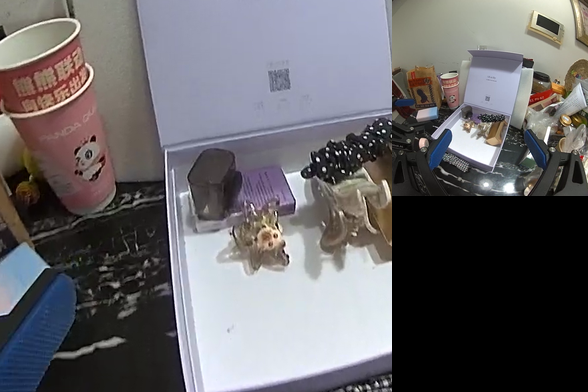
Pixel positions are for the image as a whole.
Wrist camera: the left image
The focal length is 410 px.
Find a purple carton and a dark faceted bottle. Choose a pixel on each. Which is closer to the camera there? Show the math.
Purple carton: at (270, 187), depth ~ 37.2 cm
Dark faceted bottle: at (214, 189), depth ~ 32.6 cm
Compare the depths: 32.6 < 37.2
Closer: dark faceted bottle
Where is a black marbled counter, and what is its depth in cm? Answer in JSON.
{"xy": [123, 257], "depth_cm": 34.8}
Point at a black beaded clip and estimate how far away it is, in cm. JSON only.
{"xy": [347, 152], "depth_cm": 31.1}
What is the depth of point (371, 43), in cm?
36.1
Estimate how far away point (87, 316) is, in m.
0.303
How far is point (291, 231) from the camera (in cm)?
35.3
